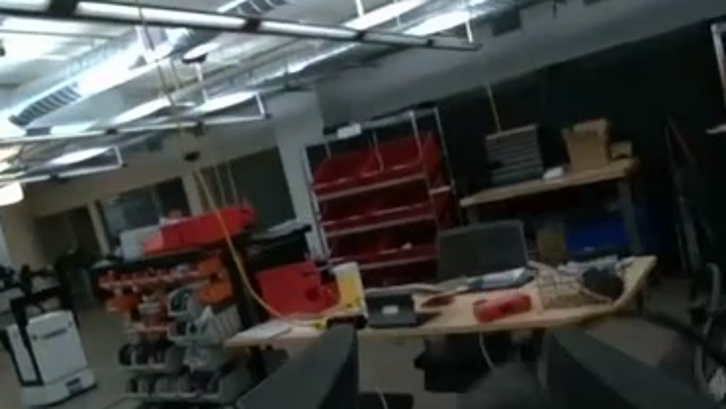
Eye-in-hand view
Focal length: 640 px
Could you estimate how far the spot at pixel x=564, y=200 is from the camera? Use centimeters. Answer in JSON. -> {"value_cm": 496.0}
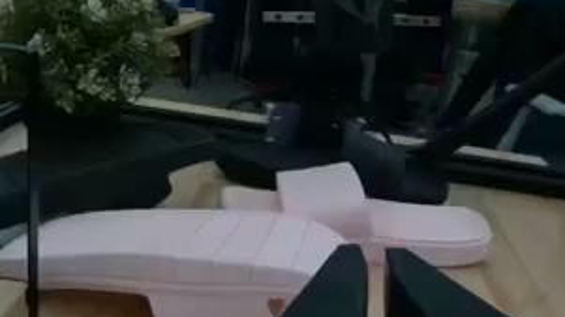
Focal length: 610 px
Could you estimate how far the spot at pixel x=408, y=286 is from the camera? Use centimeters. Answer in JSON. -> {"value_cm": 8.5}
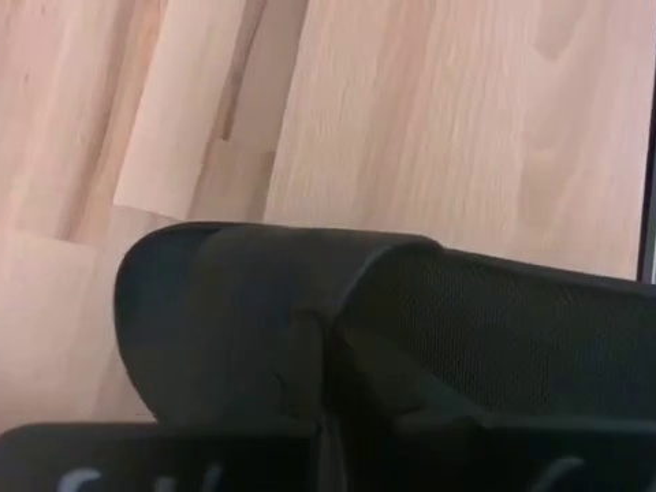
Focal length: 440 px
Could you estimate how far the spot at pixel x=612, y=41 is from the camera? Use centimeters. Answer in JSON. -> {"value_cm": 28.6}
